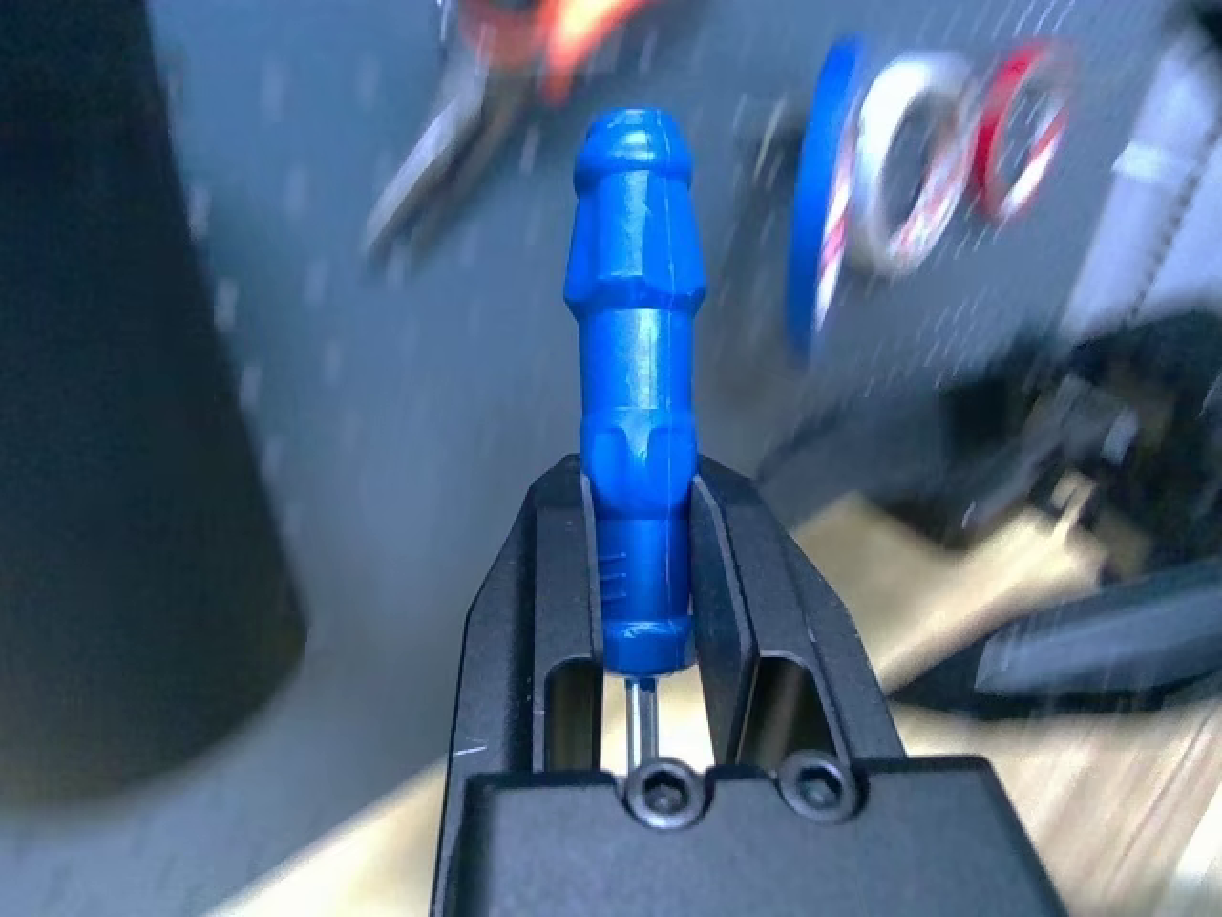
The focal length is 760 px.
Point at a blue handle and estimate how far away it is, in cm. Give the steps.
Pixel: (634, 365)
Opposite edges: (634, 109), (634, 677)
Size in pixels = 677 - 109 = 568 px
Real size ≈ 9.0 cm
Distance from the camera = focal length · real size / size in pixels = 760 · 9.0 / 568 = 12.0 cm
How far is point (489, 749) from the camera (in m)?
0.074
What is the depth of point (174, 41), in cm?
16.2
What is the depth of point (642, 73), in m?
0.249
